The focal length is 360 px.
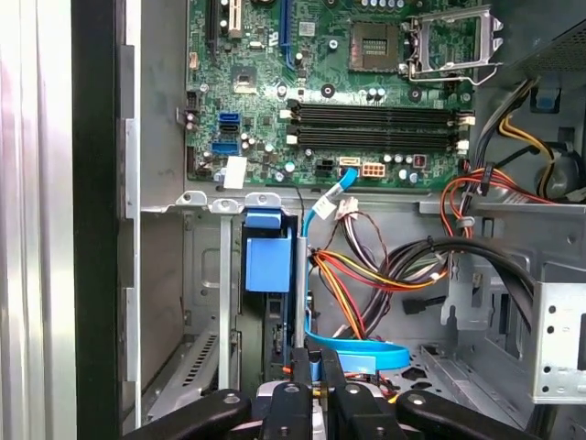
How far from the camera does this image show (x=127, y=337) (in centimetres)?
16.7

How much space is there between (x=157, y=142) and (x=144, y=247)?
7.2cm

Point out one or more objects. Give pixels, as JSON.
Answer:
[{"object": "blue data cable", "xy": [361, 354]}]

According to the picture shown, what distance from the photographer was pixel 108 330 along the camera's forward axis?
16.1cm

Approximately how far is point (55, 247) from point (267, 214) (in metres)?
0.265

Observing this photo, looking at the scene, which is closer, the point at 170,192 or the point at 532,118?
the point at 170,192

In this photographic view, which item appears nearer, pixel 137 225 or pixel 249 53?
pixel 137 225

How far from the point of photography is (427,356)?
12.35 inches

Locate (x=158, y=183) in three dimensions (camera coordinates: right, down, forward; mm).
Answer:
(-92, -28, 248)

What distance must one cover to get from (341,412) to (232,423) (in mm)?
30

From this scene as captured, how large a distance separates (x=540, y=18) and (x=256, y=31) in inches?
8.18

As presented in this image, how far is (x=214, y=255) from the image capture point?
331 millimetres

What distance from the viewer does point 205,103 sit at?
30.7 cm

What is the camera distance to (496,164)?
32.1cm

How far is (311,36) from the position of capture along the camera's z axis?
30.5 centimetres

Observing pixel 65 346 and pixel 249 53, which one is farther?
pixel 65 346

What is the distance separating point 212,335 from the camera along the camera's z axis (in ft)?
1.024

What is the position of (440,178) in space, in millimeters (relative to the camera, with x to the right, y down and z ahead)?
(129, -41, 315)
